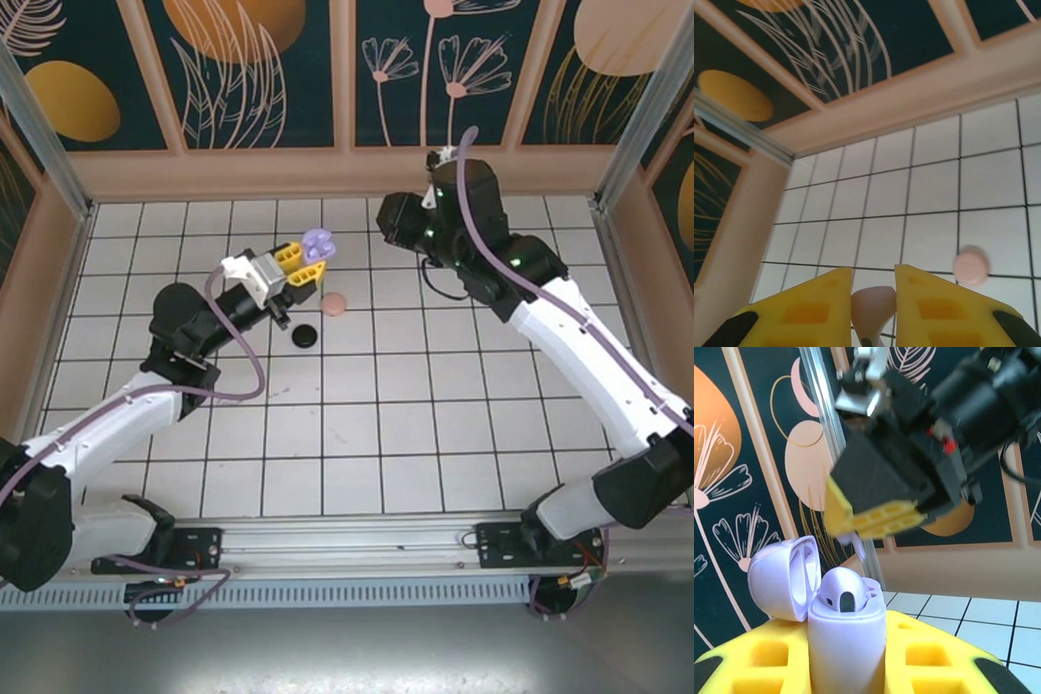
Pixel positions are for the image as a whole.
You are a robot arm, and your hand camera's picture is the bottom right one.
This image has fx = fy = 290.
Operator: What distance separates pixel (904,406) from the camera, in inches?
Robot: 6.0 in
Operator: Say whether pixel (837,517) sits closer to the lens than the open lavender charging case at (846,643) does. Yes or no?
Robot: No
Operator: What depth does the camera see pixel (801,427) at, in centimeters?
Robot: 74.8 cm
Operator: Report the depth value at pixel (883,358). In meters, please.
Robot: 0.212 m
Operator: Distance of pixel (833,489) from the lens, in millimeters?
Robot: 181 mm
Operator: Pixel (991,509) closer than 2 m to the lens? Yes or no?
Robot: Yes
